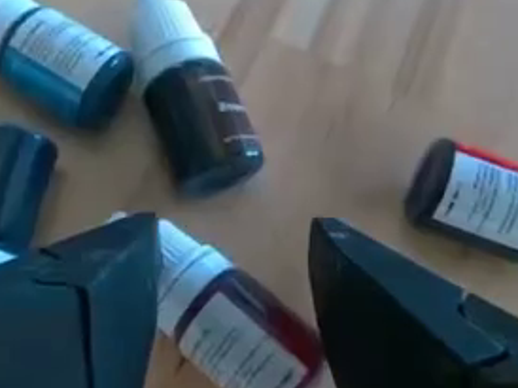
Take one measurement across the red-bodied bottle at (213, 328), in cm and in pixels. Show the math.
Real span ~ 1.9 cm
Edge pixels: (185, 359), (257, 282)
Apparent span = sqrt((257 - 185)**2 + (359 - 282)**2) = 105 px
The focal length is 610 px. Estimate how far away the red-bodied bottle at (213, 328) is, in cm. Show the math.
Depth = focal length * real span / apparent span = 610 * 1.9 / 105 = 11.0 cm
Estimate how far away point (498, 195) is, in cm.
11.6
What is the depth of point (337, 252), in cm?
9.0
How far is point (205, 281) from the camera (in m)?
0.111
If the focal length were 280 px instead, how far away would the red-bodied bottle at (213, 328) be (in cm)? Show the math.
Depth = focal length * real span / apparent span = 280 * 1.9 / 105 = 5.1 cm
